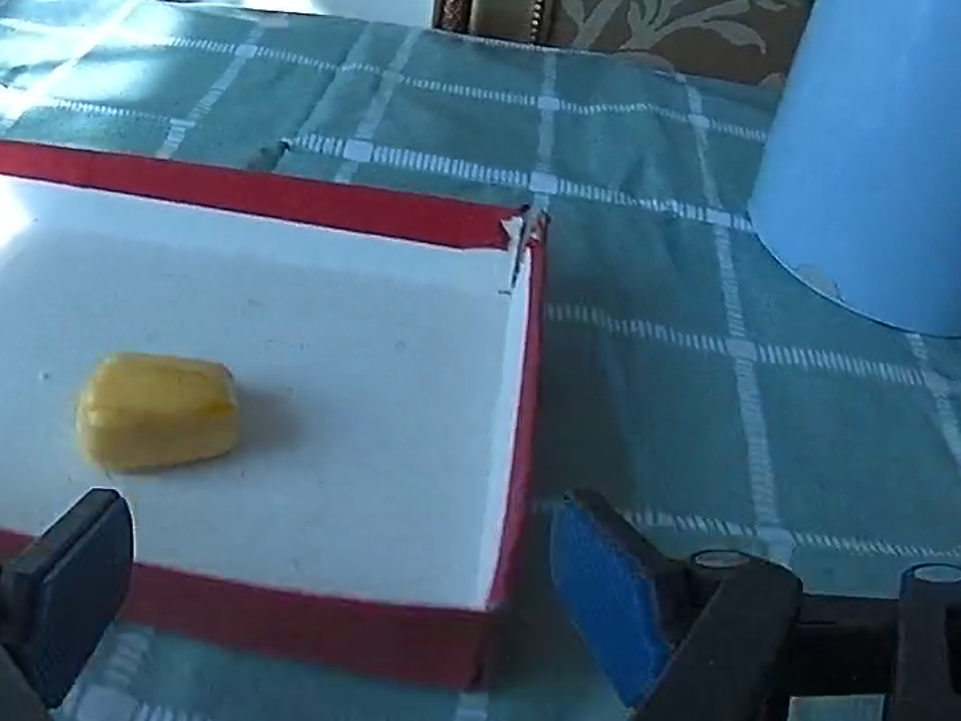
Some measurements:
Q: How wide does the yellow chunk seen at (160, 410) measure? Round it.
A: Looks like 5 cm.
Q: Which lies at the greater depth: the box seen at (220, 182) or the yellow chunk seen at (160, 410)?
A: The box sits farther back.
